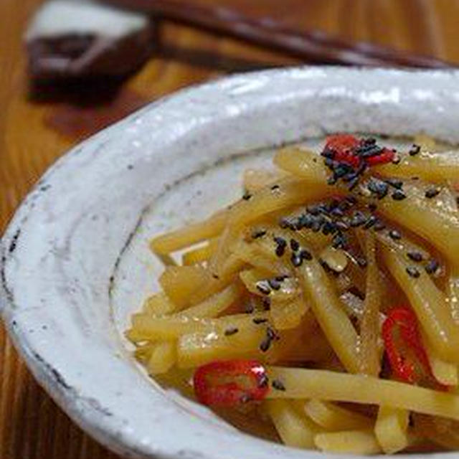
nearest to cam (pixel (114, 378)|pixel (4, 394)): Pixel (114, 378)
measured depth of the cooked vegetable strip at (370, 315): 25.9 centimetres
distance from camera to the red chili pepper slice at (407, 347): 26.0 centimetres
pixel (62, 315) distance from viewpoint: 25.9 centimetres
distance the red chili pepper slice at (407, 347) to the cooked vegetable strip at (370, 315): 0.8 centimetres
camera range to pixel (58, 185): 28.9 centimetres
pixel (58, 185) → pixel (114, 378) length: 5.3 centimetres
